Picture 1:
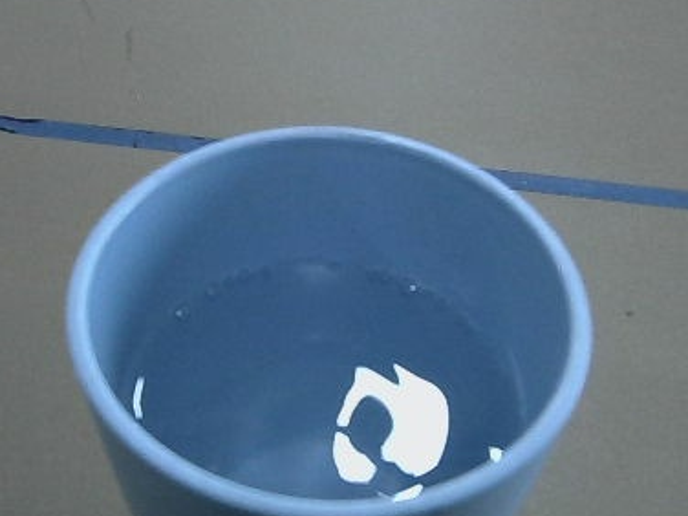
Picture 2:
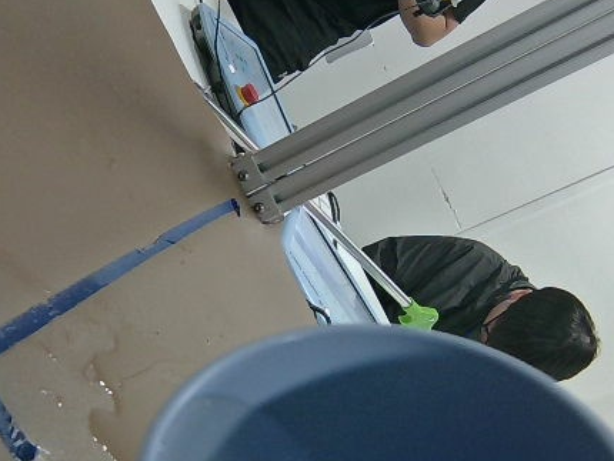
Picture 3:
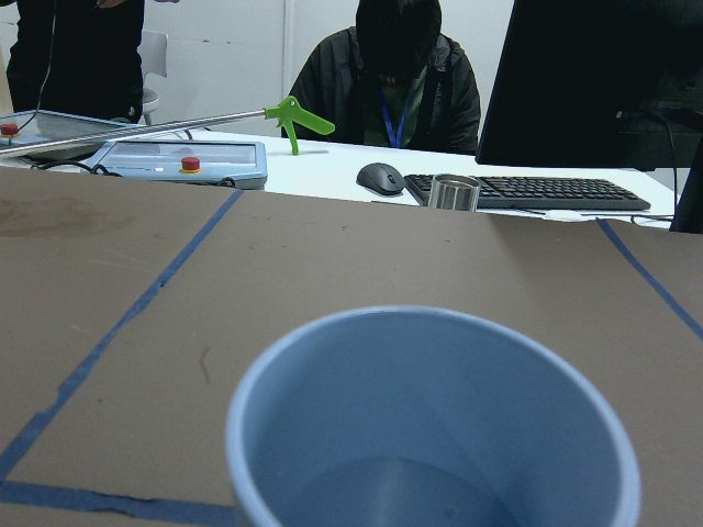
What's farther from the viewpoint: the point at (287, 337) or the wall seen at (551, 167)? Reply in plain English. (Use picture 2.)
Of the point at (287, 337) and the wall seen at (551, 167), the one with the larger depth is the wall seen at (551, 167).
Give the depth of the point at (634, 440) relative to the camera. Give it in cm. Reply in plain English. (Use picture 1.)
The camera sees the point at (634, 440) at a depth of 24.0 centimeters.
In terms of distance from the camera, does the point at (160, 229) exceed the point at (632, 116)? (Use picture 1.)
no
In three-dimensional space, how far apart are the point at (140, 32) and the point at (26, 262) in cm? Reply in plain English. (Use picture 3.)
distance from the point at (140, 32) to the point at (26, 262) is roughly 143.5 centimeters
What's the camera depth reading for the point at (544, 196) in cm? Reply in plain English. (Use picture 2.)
From where the picture was taken, the point at (544, 196) is about 240.7 centimeters away.
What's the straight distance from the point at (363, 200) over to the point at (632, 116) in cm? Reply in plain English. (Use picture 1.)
The actual distance between the point at (363, 200) and the point at (632, 116) is close to 22.5 centimeters.
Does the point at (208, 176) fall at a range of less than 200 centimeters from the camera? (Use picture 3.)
yes
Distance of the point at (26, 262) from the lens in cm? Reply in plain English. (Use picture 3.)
The point at (26, 262) lies at roughly 38.4 centimeters from the camera.
